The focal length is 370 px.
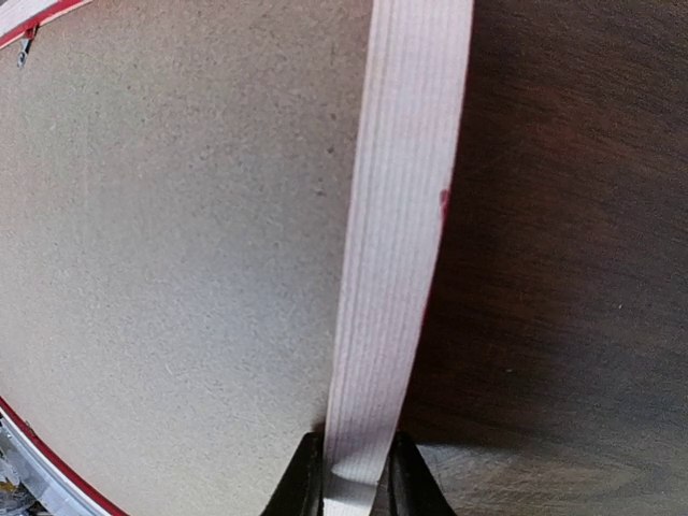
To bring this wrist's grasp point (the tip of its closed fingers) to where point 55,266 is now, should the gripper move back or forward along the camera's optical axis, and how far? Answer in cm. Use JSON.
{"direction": "forward", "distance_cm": 2.2}

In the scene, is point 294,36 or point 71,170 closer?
point 294,36

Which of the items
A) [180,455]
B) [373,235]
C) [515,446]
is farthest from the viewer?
[180,455]

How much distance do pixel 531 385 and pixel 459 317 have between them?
27mm

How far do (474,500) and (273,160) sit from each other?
117mm

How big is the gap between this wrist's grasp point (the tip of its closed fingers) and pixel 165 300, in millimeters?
69

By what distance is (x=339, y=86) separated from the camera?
6.3 centimetres

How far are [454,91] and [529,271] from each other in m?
0.042

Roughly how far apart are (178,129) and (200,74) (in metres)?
0.014

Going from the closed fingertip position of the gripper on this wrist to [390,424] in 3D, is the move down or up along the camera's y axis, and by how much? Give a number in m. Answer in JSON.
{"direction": "up", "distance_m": 0.019}

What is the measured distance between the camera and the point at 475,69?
0.064m

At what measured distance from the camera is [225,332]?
9.2 cm

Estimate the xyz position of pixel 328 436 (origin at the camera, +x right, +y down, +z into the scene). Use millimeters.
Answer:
(-5, 42, 77)

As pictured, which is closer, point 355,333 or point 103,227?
point 355,333

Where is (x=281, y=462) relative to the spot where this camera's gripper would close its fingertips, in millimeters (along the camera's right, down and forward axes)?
(-24, 12, 12)

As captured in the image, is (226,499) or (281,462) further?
(226,499)

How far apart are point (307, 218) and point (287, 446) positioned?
0.233 ft

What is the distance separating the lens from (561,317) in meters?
0.073

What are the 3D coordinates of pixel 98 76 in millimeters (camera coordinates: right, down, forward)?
(-75, -54, 82)

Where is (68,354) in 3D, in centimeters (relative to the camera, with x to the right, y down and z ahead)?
(-13.3, 4.6, 13.2)

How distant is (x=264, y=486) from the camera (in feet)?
0.367

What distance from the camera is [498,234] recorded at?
0.239 ft

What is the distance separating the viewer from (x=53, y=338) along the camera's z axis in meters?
0.134

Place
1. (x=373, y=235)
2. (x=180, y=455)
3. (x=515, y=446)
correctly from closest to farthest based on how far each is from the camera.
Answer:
(x=373, y=235) < (x=515, y=446) < (x=180, y=455)

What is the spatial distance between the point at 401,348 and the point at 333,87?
1.99 inches

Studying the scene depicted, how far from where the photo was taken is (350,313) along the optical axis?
66 millimetres

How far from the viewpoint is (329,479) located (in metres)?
0.083
